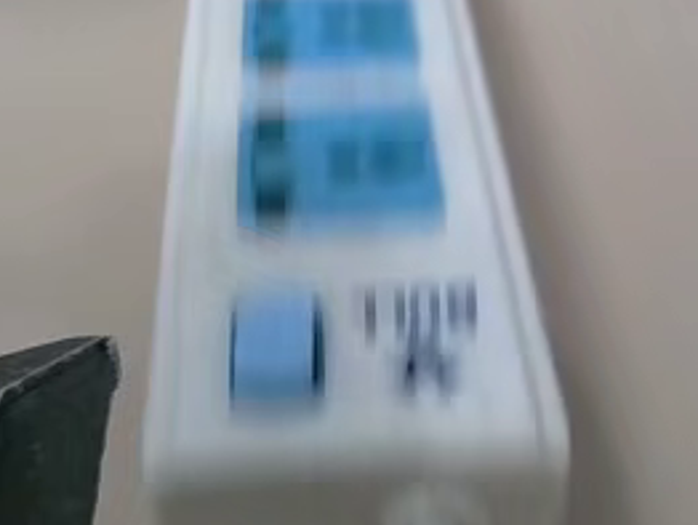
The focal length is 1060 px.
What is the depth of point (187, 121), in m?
0.188
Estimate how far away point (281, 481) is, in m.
0.142
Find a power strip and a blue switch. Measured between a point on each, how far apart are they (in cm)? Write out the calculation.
Power strip: at (355, 387), depth ≈ 14.9 cm
Blue switch: at (278, 323), depth ≈ 15.4 cm
Gap in the image plane ≈ 1.4 cm
Depth gap = 15.4 − 14.9 = 0.5 cm
Total distance = √(gap in the image plane² + depth gap²) = √(1.4² + 0.5²) = 1.5 cm
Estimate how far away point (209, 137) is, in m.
0.185
